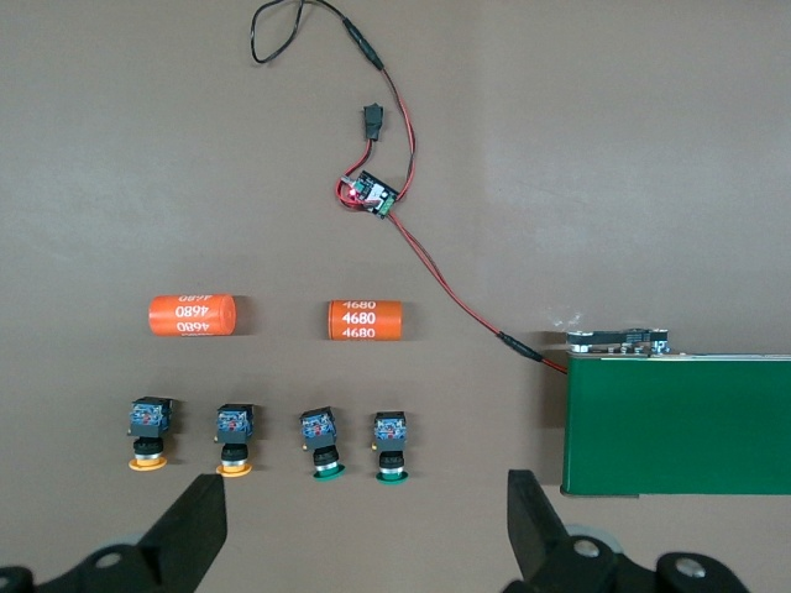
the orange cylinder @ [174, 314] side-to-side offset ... 23.2 centimeters to the left
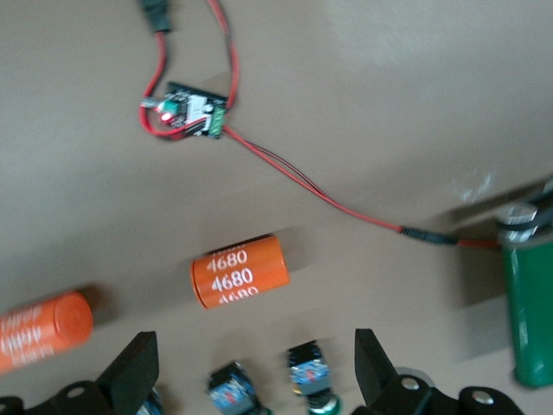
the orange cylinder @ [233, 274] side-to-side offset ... 2.8 centimeters to the left
